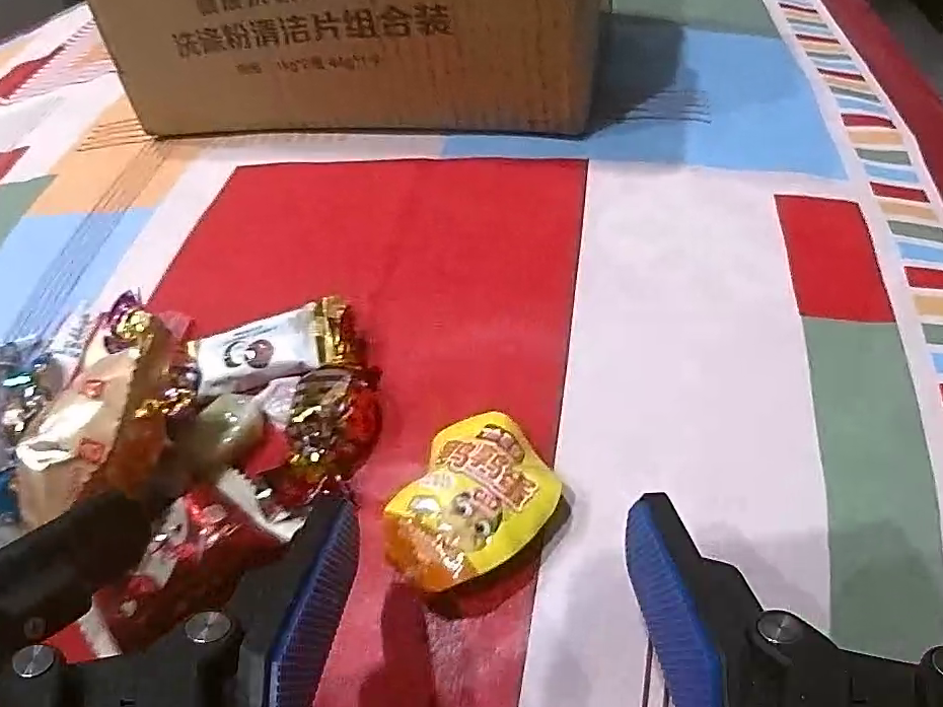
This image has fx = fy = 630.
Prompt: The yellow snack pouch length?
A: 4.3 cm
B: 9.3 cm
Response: A

